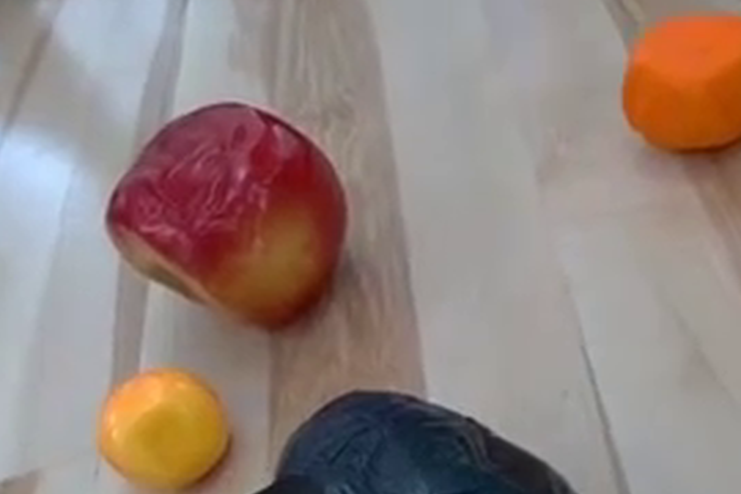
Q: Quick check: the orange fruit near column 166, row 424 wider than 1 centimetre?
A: Yes
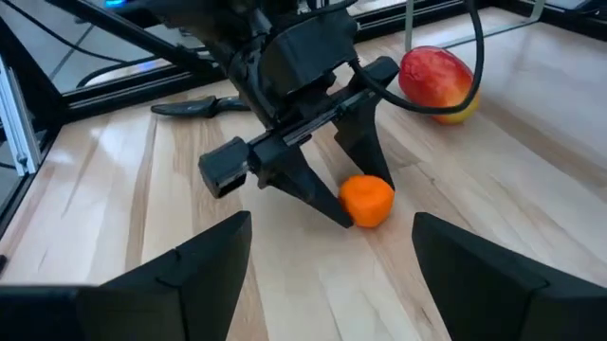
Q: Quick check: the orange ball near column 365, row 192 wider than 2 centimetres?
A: Yes
